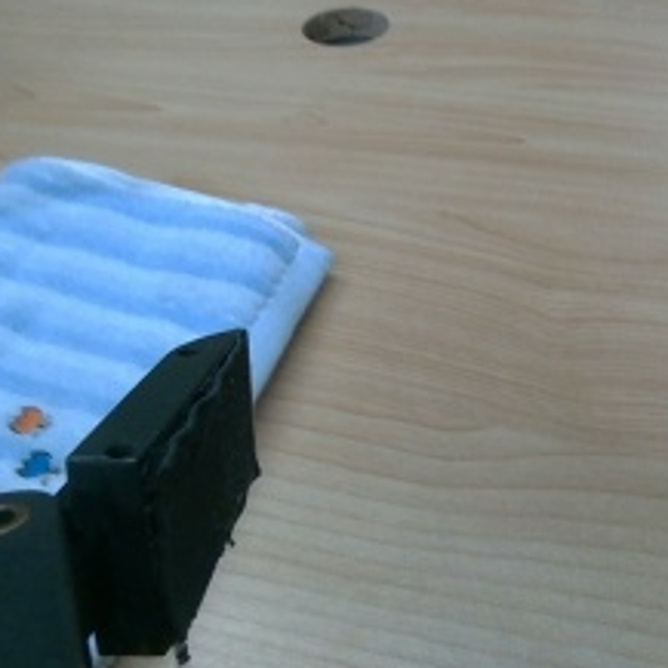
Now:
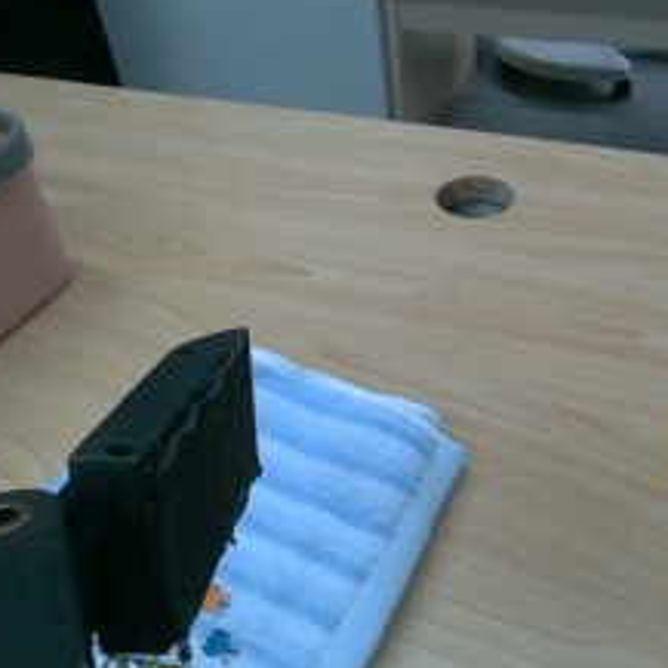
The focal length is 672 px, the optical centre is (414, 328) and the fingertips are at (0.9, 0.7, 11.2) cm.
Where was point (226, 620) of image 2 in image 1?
[46, 440]
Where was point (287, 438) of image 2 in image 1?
[123, 254]
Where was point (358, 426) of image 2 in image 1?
[205, 232]
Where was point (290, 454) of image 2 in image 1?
[127, 269]
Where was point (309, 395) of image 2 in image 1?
[148, 208]
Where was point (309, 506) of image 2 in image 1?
[149, 318]
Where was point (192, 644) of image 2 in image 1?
[1, 469]
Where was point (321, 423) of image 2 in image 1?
[162, 234]
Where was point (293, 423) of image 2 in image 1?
[131, 239]
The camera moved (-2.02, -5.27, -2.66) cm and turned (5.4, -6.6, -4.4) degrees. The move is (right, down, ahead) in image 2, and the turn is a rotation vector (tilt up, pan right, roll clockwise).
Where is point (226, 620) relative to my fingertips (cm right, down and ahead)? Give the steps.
Same point in image 1: (46, 440)
Lens distortion: small
With the camera's turn undone = (46, 440) rotated by (-5.4, 6.6, 4.4) degrees = (126, 473)
Parallax in y = 473 - 620 = -147 px
Pixels from centre = 473 - 328 = 145 px
Depth = (focal length * move down - pixels from centre * move ahead) / parallax = (672 * (-5.27) - 145 * (-2.66)) / (-147) = (-3541.44 - (-385.7)) / (-147) = -3155.74 / (-147) = 21.5 cm
Right of the camera = (x - centre x) * depth / focal length = (226 - 414) * 21.5 / 672 = -6.0 cm
Down from the camera = (y - centre y) * depth / focal length = (620 - 328) * 21.5 / 672 = 9.3 cm
From the fingertips = (right, down, depth) - fingertips = (-6.0, 9.3, 21.5) - (0.9, 0.7, 11.2) = (-6.9, 8.6, 10.3) cm
Between the fingers? no
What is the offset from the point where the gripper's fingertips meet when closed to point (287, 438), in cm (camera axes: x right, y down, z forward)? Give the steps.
Same point in image 1: (123, 254)
Lens distortion: small
With the camera's turn undone = (123, 254) rotated by (-5.4, 6.6, 4.4) degrees = (216, 301)
Parallax in y = 301 - 438 = -137 px
Pixels from centre = 301 - 328 = -27 px
Depth = (focal length * move down - pixels from centre * move ahead) / parallax = (672 * (-5.27) - (-27) * (-2.66)) / (-137) = (-3541.44 - 71.82) / (-137) = -3613.26 / (-137) = 26.4 cm
Right of the camera = (x - centre x) * depth / focal length = (287 - 414) * 26.4 / 672 = -5.0 cm
Down from the camera = (y - centre y) * depth / focal length = (438 - 328) * 26.4 / 672 = 4.3 cm
From the fingertips = (right, down, depth) - fingertips = (-5.0, 4.3, 26.4) - (0.9, 0.7, 11.2) = (-5.9, 3.6, 15.2) cm
Between the fingers? no
